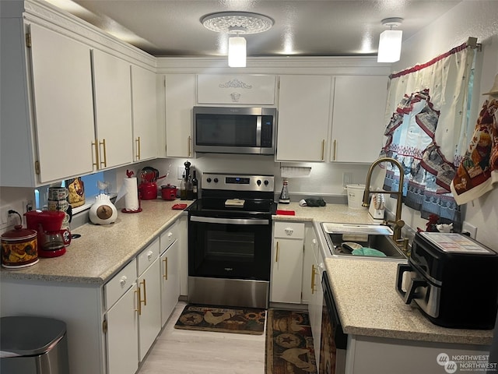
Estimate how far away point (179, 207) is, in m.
3.09
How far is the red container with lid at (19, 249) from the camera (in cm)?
172.1
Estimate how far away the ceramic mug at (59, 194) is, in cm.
211.7
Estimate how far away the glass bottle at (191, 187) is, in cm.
342.4
